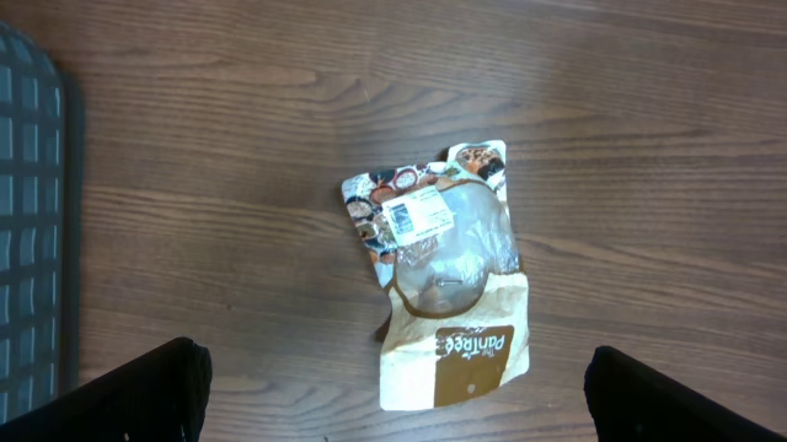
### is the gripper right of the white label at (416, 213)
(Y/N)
N

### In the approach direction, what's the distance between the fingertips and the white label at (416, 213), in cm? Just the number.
21.7

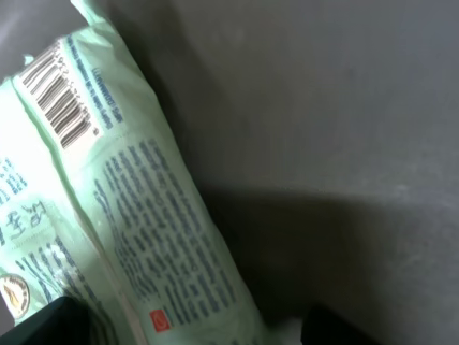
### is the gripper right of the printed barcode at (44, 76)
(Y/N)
Y

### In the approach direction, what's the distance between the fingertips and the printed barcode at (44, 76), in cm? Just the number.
1.7

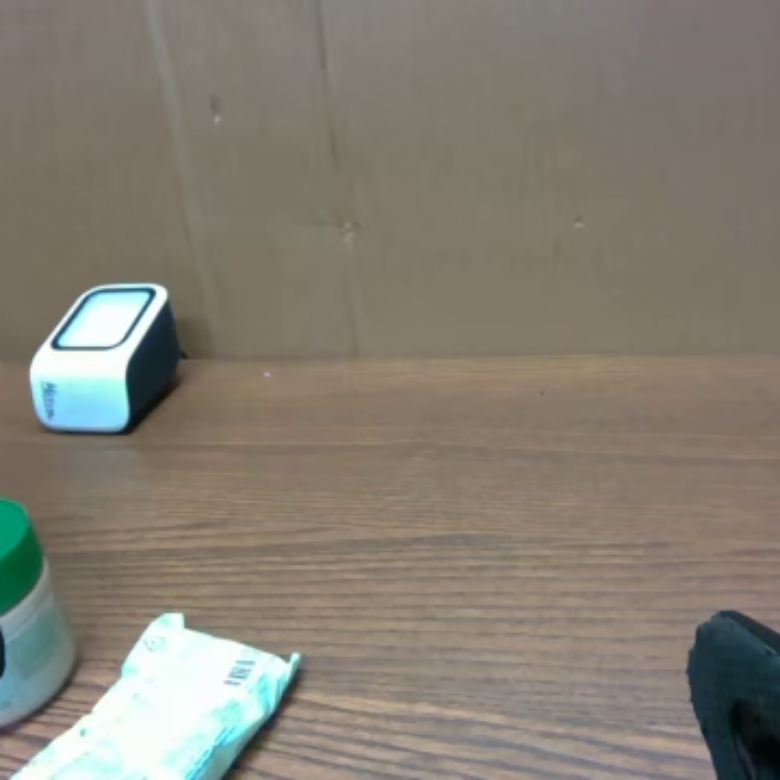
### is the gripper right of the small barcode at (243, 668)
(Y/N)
Y

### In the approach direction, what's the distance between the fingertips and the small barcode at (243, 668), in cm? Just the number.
15.5

